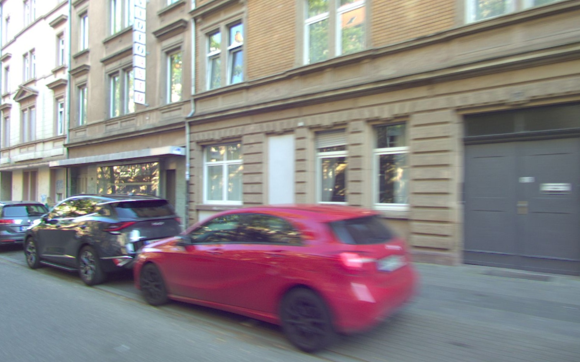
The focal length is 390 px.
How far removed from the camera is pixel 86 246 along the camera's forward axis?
6.67 meters

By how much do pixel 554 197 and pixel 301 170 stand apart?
211 inches

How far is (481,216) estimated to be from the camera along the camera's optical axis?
26.8 ft

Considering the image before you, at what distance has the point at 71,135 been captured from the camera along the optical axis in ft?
61.8

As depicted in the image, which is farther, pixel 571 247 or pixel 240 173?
pixel 240 173

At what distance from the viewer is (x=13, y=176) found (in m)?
23.9

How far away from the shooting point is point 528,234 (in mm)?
7743

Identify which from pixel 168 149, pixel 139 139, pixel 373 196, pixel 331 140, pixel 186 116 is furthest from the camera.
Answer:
pixel 139 139

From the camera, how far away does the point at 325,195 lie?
425 inches

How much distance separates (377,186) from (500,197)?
2575mm

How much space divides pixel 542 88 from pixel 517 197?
1.98m

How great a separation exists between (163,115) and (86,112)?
20.1ft

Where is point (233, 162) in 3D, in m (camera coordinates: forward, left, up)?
(12.34, 1.84, 0.60)

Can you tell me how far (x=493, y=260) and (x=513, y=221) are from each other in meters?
0.84

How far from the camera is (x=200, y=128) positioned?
12.8 m

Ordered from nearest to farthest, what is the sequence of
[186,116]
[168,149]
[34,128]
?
[168,149]
[186,116]
[34,128]

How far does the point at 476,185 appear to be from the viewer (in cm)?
824

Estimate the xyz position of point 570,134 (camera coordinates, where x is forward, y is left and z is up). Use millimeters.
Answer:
(7397, -4981, 800)

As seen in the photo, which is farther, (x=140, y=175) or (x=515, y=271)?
(x=140, y=175)

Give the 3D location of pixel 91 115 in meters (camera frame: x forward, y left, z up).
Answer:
(17.59, 9.40, 3.03)

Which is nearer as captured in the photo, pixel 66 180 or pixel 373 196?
pixel 373 196

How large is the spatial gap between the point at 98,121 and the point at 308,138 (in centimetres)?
1161

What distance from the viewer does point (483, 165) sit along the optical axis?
8.20 meters
